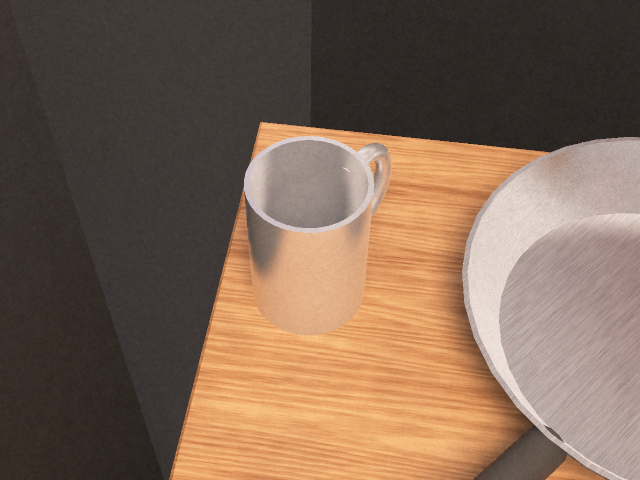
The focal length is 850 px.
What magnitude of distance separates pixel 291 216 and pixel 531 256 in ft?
0.49

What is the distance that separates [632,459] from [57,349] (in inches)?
18.52

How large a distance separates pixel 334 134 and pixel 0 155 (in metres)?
0.23

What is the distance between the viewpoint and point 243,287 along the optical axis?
1.658 feet

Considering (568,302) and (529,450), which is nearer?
(529,450)

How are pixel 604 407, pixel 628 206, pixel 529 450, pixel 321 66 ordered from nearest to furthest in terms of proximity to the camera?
pixel 529 450 < pixel 604 407 < pixel 628 206 < pixel 321 66

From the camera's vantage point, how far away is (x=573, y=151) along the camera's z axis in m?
0.52

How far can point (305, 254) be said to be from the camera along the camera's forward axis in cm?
42.6

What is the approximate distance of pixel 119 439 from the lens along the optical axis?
3.046ft

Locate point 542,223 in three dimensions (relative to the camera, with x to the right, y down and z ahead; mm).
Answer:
(137, -10, 525)

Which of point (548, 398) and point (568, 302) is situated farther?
point (568, 302)

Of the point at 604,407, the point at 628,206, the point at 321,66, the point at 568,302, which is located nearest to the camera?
the point at 604,407

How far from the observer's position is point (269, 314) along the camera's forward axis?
1.586ft

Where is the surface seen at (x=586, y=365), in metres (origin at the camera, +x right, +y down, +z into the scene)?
(0.148, 0.070, 0.471)

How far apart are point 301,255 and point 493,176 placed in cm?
19.2

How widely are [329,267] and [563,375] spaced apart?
5.72 inches

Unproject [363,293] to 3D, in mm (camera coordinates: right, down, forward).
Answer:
(25, 31, 497)

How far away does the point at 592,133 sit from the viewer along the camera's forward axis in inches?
39.62

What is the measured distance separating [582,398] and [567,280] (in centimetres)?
7.8

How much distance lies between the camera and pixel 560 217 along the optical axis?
1.741 ft

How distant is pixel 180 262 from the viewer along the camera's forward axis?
1.66 metres

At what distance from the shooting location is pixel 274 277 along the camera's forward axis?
1.477ft

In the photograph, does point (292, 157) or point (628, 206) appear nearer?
point (292, 157)
